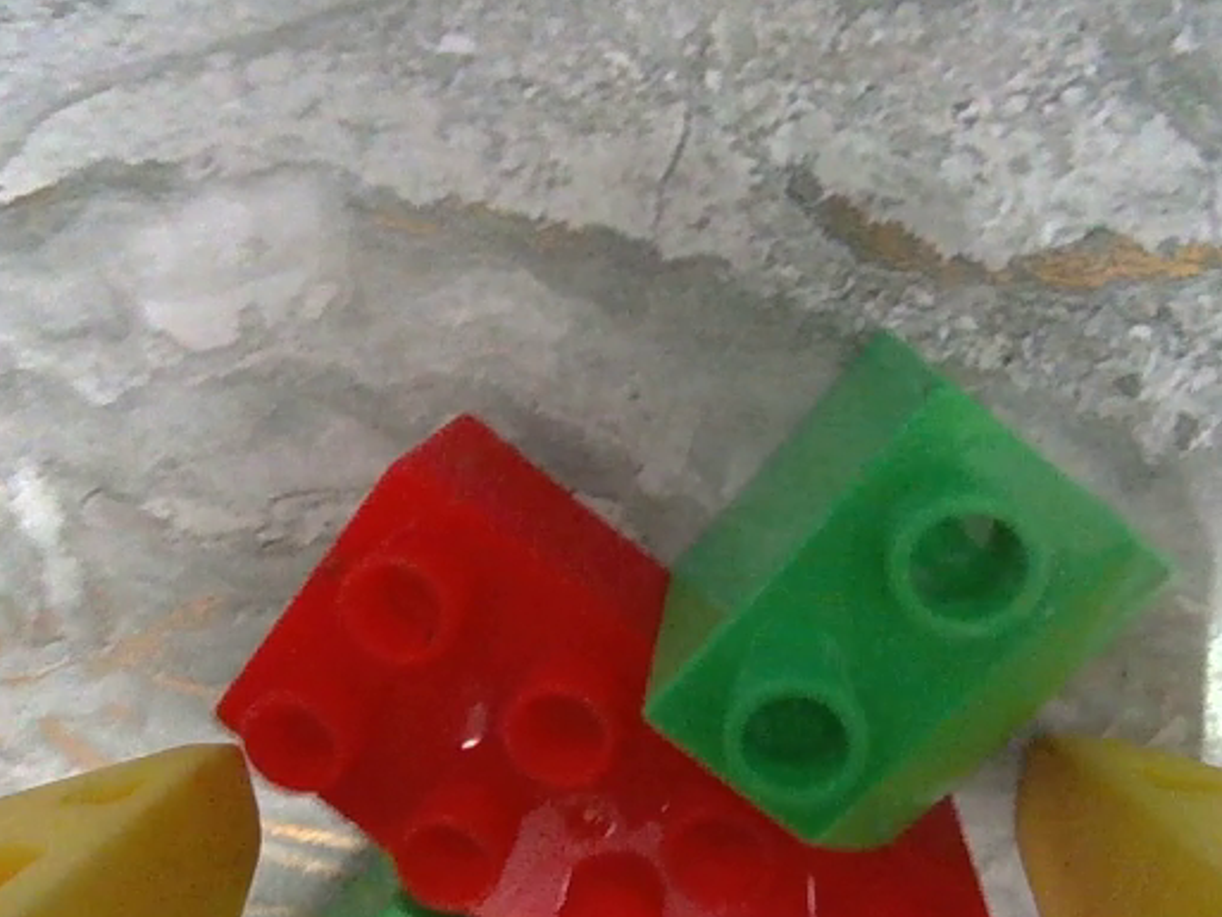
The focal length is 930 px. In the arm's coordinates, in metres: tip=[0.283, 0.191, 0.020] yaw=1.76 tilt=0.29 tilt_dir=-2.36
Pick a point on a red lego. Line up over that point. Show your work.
Red lego: at (532, 756)
Where the gripper would land: (640, 786)
Error right in the picture ≈ -0.005 m
Error up in the picture ≈ 0.014 m
Picture right, in the arm's axes = (cos(yaw), sin(yaw)) = (cos(1.76), sin(1.76)) = (-0.188, 0.982)
Picture up, in the arm's axes = (-sin(yaw), cos(yaw)) = (-0.982, -0.188)
Move = error right × picture right + error up × picture up = -0.005 × (-0.188, 0.982) + 0.014 × (-0.982, -0.188) = (-0.013, -0.008) m
New position = tip + move = (0.283, 0.191) + (-0.013, -0.008) = (0.270, 0.183) m
Distance to move = √((-0.013)² + (-0.008)²) = 0.015 m
Lined up to begin with (within 0.02 m)? 0.015 < 0.02, so yes
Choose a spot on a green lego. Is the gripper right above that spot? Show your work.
Green lego: at (901, 625)
Where the gripper would land: (640, 786)
Error right in the picture ≈ 0.022 m
Error up in the picture ≈ 0.028 m
Picture right, in the arm's axes = (cos(yaw), sin(yaw)) = (cos(1.76), sin(1.76)) = (-0.188, 0.982)
Picture up, in the arm's axes = (-sin(yaw), cos(yaw)) = (-0.982, -0.188)
Move = error right × picture right + error up × picture up = 0.022 × (-0.188, 0.982) + 0.028 × (-0.982, -0.188) = (-0.032, 0.016) m
New position = tip + move = (0.283, 0.191) + (-0.032, 0.016) = (0.251, 0.207) m
Distance to move = √((-0.032)² + 0.016²) = 0.036 m
Lined up (within 0.02 m)? 0.036 ≥ 0.02, so no
